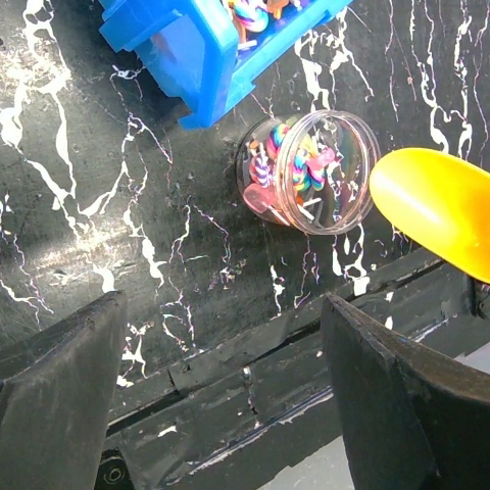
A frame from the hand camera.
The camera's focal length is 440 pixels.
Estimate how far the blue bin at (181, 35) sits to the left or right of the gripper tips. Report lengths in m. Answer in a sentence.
Measured left/right from the fingertips, the blue bin at (181, 35) sits 0.020 metres left.
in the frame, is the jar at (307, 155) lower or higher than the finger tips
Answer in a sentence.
In the frame, the jar at (307, 155) appears higher than the finger tips.
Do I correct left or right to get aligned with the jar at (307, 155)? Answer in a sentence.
For alignment with the jar at (307, 155), the direction of travel is right.
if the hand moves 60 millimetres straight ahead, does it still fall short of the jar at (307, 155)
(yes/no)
Yes
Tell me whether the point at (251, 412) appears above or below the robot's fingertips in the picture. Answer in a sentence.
In the picture, the point at (251, 412) is below the robot's fingertips.
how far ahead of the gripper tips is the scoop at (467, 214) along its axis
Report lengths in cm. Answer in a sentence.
The axial distance from the jaws to the scoop at (467, 214) is 12.0 centimetres.
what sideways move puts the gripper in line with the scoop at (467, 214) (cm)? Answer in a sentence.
The side offset from the fingertips to the scoop at (467, 214) works out to 15.9 centimetres right.
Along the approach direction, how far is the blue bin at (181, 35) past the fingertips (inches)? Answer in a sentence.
The approach depth from the fingertips to the blue bin at (181, 35) is about 4.8 inches.
